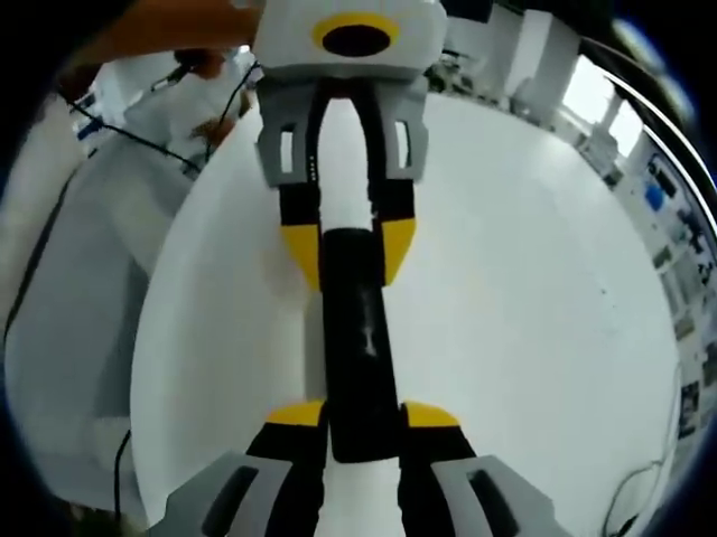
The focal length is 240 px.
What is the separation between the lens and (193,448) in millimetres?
122

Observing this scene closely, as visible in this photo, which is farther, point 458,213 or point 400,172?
point 458,213

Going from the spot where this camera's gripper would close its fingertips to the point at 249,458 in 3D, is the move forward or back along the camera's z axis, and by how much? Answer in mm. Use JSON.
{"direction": "back", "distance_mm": 73}

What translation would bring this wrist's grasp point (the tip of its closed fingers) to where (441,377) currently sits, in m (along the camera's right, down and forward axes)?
(0.051, 0.015, 0.037)

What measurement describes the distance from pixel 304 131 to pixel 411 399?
186mm

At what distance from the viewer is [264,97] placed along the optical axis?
8.7 cm

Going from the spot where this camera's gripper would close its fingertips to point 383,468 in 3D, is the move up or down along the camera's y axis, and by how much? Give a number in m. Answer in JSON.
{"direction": "down", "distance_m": 0.074}

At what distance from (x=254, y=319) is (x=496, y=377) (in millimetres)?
206

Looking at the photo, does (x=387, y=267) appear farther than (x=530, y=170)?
No

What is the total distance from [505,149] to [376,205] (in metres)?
0.446

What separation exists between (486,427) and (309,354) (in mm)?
154

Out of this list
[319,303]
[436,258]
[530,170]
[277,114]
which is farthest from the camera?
[530,170]

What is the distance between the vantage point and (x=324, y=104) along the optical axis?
0.339ft

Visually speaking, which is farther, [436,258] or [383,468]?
[436,258]

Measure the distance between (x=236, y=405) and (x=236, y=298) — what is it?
0.091 metres

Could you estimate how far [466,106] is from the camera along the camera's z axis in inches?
19.02

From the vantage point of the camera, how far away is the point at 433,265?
211 mm

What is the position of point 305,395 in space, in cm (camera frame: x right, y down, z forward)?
(-4.0, 7.8, 15.4)

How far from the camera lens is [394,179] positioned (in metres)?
0.120

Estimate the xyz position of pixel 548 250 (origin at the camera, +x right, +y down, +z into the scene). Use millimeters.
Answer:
(246, -48, 237)

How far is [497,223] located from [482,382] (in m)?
0.190

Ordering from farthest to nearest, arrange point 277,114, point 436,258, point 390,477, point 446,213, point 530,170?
point 530,170, point 446,213, point 436,258, point 390,477, point 277,114

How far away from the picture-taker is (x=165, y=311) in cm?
17.2

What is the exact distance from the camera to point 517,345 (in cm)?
17.8

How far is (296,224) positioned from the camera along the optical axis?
0.123m

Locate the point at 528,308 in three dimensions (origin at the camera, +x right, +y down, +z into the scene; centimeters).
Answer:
(16.9, 2.2, 19.6)

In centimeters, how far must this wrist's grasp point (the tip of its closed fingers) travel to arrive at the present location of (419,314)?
7.8
